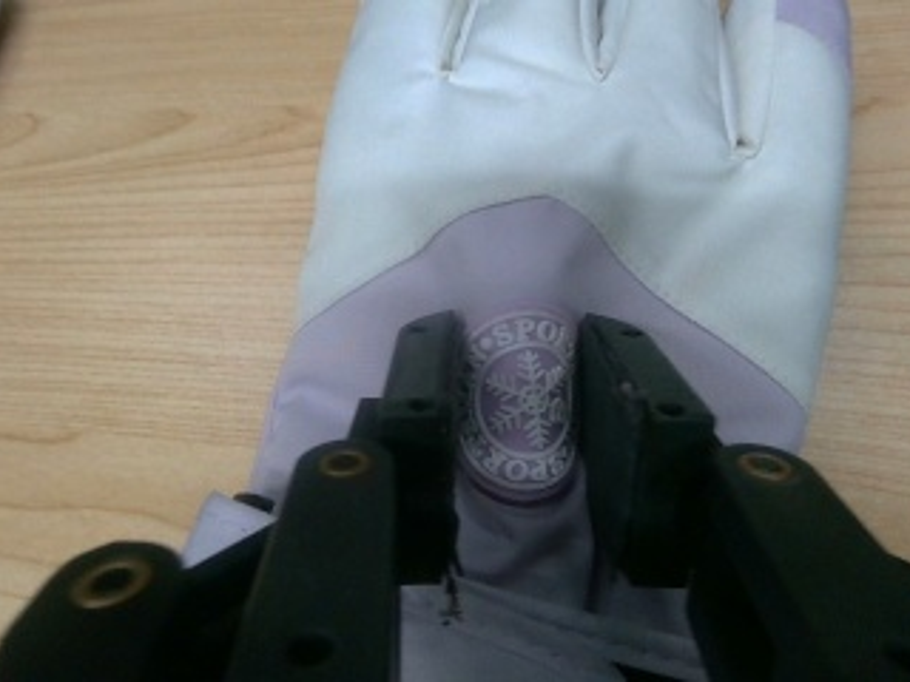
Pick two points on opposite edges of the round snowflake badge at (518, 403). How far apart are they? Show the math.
Physical size ≈ 3.0 cm
Edge pixels: (516, 501), (520, 314)
Apparent size = √((520 − 516)² + (501 − 314)²) = 187 px
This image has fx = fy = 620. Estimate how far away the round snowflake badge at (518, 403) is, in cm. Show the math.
Distance = focal length × physical size ÷ apparent size = 620 × 3.0 ÷ 187 = 9.9 cm
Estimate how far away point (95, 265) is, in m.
0.16
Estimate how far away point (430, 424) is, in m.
0.07
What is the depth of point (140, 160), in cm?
17.6
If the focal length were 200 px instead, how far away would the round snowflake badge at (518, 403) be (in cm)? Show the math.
Distance = focal length × physical size ÷ apparent size = 200 × 3.0 ÷ 187 = 3.2 cm
